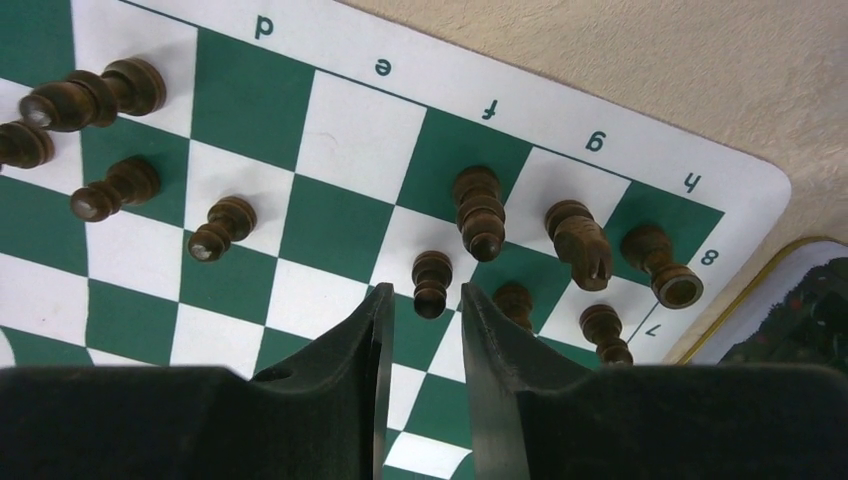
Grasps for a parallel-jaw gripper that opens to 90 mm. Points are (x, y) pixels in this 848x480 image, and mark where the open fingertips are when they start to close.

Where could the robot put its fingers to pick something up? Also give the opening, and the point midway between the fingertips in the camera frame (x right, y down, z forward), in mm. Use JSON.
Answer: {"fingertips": [[186, 184], [270, 257]], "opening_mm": 38, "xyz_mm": [-73, -9, 156]}

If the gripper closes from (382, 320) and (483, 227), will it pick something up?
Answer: No

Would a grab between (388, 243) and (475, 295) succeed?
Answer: Yes

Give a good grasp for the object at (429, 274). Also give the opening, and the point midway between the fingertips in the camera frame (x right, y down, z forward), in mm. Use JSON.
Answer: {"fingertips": [[404, 234], [451, 313]], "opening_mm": 39, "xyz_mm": [-1, 11, 164]}

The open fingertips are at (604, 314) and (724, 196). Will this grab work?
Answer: Yes

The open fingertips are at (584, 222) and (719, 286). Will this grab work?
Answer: No

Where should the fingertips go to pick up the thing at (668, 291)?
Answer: [[606, 281], [695, 222]]

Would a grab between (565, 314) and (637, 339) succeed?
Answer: Yes

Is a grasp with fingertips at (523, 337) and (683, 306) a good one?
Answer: Yes

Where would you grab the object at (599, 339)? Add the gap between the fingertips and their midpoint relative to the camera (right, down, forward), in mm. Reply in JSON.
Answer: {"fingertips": [[588, 287], [610, 359]], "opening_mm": 39, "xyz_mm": [67, 31, 172]}

